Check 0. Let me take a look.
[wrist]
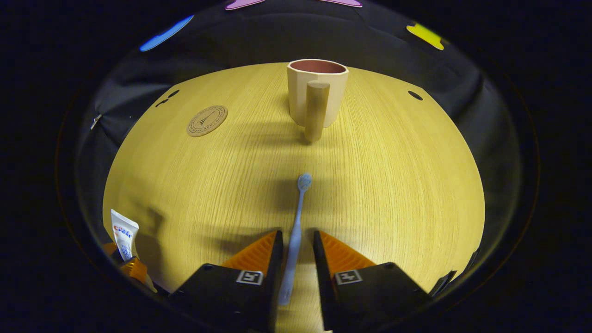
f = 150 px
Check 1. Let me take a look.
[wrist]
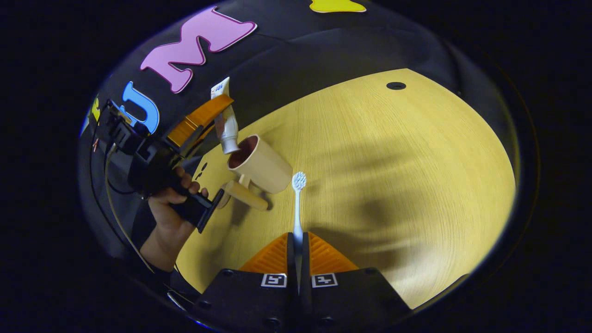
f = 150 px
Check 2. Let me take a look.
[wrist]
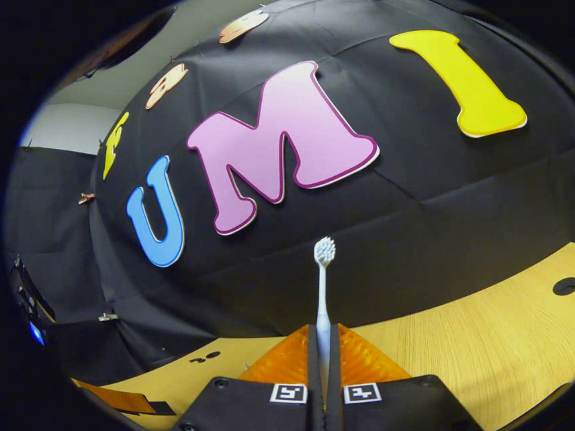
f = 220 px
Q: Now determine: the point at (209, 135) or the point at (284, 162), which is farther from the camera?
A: the point at (209, 135)
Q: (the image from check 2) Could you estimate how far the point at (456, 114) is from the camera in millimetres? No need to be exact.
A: 234 mm
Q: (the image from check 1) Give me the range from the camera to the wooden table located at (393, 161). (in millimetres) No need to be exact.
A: 191 mm
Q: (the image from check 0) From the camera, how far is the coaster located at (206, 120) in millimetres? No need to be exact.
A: 233 mm
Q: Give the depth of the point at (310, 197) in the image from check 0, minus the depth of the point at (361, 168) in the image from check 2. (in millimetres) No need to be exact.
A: -153 mm
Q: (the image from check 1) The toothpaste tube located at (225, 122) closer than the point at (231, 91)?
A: yes
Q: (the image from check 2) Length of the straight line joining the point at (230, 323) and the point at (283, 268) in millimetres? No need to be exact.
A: 322 mm
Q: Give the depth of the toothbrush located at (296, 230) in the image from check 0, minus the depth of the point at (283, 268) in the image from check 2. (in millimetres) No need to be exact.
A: -272 mm
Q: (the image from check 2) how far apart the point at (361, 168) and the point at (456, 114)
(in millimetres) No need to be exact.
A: 204 mm
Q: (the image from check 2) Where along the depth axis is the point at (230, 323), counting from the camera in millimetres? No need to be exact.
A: 549 mm
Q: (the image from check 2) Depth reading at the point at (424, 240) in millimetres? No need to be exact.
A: 297 mm
